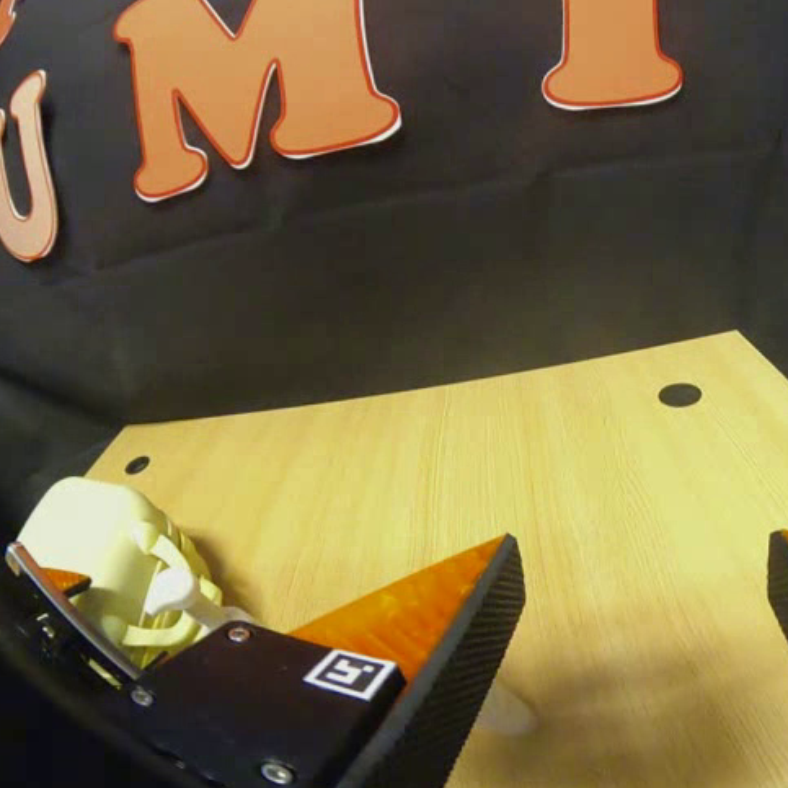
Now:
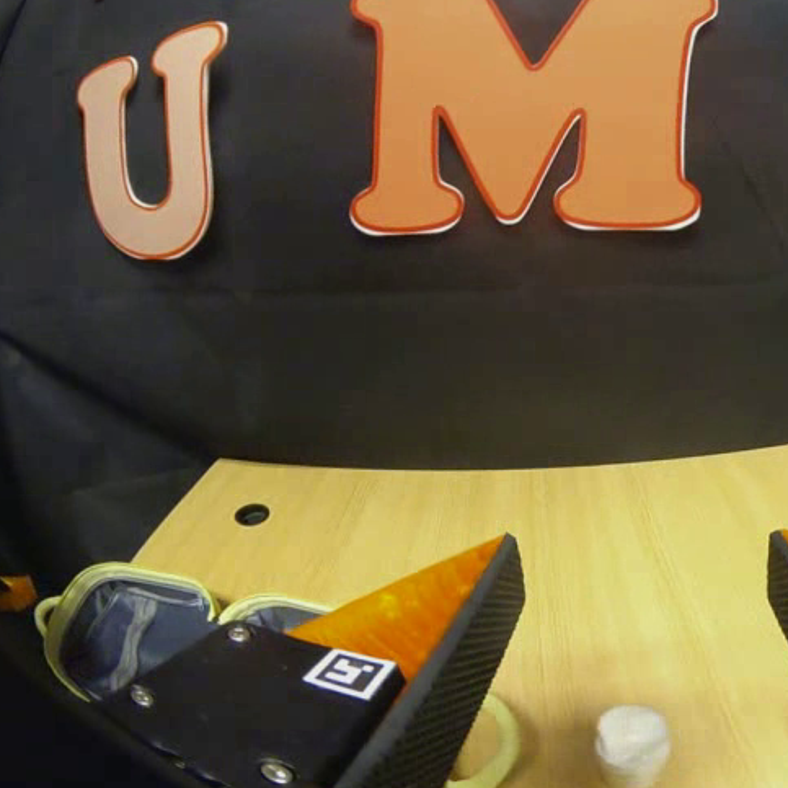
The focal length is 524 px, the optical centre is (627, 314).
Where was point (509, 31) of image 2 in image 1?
[216, 14]
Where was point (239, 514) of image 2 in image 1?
[128, 466]
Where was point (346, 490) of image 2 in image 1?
[209, 436]
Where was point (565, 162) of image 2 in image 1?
[272, 105]
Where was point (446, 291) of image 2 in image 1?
[220, 239]
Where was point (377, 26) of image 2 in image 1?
[129, 42]
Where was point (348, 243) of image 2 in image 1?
[144, 213]
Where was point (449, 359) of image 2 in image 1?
[241, 300]
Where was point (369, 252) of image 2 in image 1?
[160, 217]
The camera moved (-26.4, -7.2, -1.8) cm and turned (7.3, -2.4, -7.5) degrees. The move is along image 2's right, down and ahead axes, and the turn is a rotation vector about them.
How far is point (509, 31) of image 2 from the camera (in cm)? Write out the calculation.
Same point in image 1: (216, 14)
Lens distortion: too large to triangulate
Depth by eye ~ 42.1 cm
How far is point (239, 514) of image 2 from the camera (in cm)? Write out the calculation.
Same point in image 1: (128, 466)
Lens distortion: too large to triangulate
Depth by eye ~ 53.3 cm
